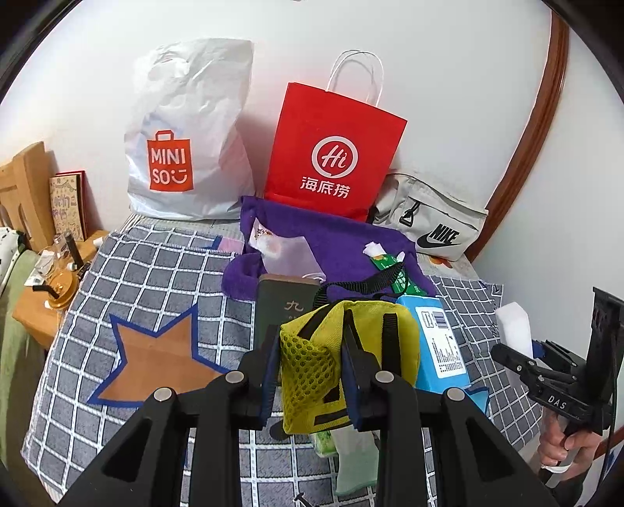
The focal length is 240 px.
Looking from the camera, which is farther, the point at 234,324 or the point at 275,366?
the point at 234,324

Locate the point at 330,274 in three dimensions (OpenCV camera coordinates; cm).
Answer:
(3.8, 0.6, 40.7)

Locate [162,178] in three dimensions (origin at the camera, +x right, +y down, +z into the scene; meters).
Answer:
(-0.233, -0.148, 0.313)

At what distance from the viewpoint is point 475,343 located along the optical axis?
37.8 cm

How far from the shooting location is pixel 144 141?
27.1 centimetres

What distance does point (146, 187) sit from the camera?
0.327 metres

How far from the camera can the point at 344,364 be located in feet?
0.324

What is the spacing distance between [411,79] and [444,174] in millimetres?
289

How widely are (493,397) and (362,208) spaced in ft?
1.549

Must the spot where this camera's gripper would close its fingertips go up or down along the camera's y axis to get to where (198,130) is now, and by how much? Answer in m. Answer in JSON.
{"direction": "up", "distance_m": 0.232}

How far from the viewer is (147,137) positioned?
0.266 meters

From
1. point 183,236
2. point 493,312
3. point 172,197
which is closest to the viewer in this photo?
point 172,197

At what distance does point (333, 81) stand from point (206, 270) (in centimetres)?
45.3

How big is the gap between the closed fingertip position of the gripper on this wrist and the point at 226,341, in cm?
18.1

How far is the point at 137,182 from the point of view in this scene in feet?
1.054

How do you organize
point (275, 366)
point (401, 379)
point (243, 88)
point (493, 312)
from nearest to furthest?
point (401, 379)
point (275, 366)
point (243, 88)
point (493, 312)

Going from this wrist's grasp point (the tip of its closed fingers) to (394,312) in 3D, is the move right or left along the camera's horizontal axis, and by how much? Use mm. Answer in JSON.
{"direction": "right", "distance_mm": 59}

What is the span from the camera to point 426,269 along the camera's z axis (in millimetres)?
517

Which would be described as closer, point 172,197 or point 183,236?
point 172,197

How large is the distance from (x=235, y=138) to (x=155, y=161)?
136 mm

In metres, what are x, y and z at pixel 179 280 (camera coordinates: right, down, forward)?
(-0.187, 0.015, 0.314)

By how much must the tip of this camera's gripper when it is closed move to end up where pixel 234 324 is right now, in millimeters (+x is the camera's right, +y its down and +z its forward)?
(-93, 33, 161)

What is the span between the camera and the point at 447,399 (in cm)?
6.1

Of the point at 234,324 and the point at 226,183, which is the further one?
the point at 226,183

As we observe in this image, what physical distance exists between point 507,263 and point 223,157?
32.99 inches

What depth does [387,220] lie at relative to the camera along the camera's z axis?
539 millimetres

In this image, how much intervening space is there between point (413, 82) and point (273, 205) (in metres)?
0.440
